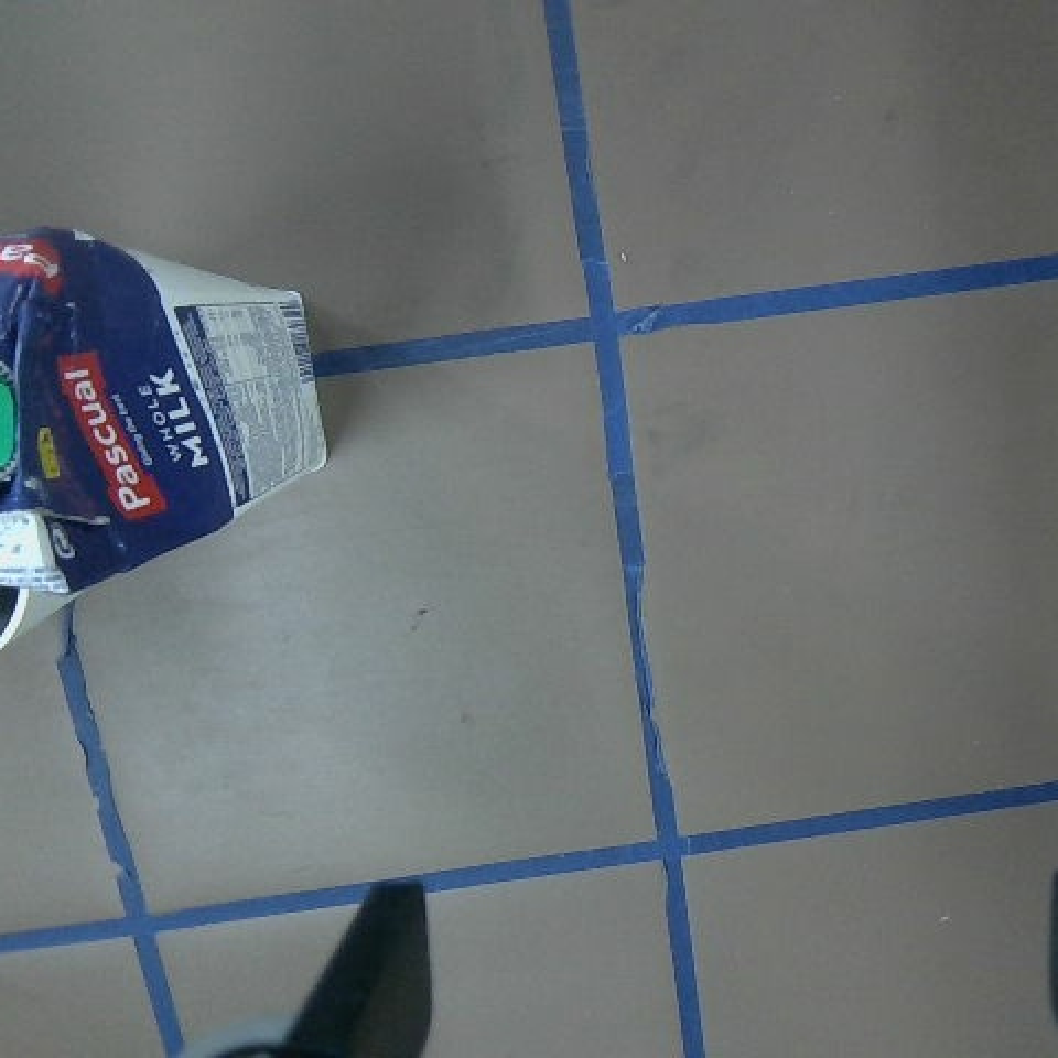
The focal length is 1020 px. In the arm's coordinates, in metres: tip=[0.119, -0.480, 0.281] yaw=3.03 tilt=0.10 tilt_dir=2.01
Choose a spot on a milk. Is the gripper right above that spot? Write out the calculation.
Milk: pixel (135, 406)
Spot straight below the gripper: (653, 551)
Gap right in the picture ~ -0.149 m
Gap up in the picture ~ 0.072 m
Picture right, in the arm's axes = (cos(yaw), sin(yaw)) = (cos(3.03), sin(3.03)) = (-0.994, 0.111)
Picture up, in the arm's axes = (-sin(yaw), cos(yaw)) = (-0.111, -0.994)
Move = gap right * picture right + gap up * picture up = -0.149 * (-0.994, 0.111) + 0.072 * (-0.111, -0.994) = (0.140, -0.088) m
Goal = tip + move = (0.119, -0.480) + (0.140, -0.088) = (0.259, -0.568) m
Distance to move = sqrt(0.140**2 + (-0.088)**2) = 0.165 m
Lined up (within 0.02 m)? 0.165 >= 0.02, so no
